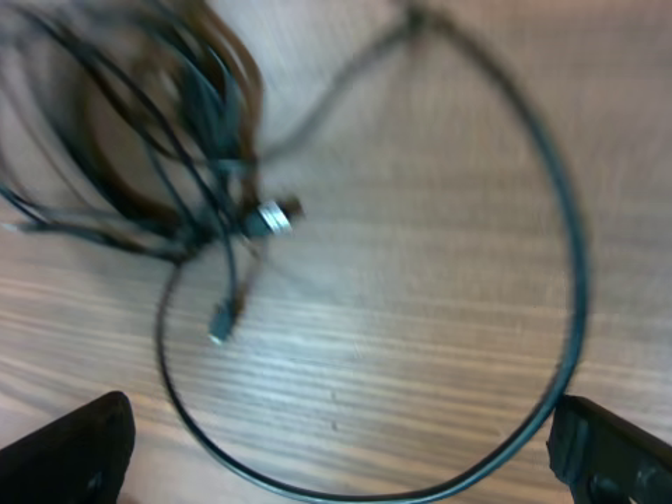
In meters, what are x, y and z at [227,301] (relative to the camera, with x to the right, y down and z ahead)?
(-0.063, 0.029, 0.267)

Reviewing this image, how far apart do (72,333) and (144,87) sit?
7.87 inches

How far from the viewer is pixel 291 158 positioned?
0.22 metres

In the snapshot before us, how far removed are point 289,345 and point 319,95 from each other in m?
0.14

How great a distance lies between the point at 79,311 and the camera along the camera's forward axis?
32.2 centimetres

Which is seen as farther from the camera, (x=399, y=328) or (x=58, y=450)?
(x=399, y=328)

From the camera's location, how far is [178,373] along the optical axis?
0.31 m

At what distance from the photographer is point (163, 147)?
0.24 meters

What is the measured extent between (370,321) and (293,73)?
0.13m

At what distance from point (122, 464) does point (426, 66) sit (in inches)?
6.61

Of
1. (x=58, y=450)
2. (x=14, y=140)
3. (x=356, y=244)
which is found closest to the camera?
(x=58, y=450)

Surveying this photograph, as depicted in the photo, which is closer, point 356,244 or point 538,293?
point 538,293

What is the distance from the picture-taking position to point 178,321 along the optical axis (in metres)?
0.29

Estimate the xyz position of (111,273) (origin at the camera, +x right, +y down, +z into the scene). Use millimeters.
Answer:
(-145, 14, 296)

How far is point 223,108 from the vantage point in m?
0.22

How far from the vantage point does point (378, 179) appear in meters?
0.21

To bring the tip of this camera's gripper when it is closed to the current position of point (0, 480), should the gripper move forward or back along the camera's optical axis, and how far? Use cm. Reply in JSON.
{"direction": "back", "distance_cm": 3.4}

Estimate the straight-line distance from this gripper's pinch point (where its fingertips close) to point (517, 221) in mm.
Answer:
130

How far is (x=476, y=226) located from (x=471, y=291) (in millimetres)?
32

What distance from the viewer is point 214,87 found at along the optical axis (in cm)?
22.0

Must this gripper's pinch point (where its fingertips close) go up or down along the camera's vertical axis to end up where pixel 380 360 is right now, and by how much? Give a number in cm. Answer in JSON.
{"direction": "down", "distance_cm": 2.3}

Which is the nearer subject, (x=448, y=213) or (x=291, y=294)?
(x=448, y=213)

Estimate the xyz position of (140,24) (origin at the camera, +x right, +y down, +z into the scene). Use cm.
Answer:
(-9.5, -11.1, 22.3)

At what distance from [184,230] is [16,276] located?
16.8 cm

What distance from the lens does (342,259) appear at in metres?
0.23

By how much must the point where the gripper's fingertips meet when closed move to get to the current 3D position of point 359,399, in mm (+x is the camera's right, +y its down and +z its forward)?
(11, 49, 163)

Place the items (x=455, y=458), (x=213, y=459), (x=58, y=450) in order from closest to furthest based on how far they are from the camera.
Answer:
(x=58, y=450) → (x=455, y=458) → (x=213, y=459)
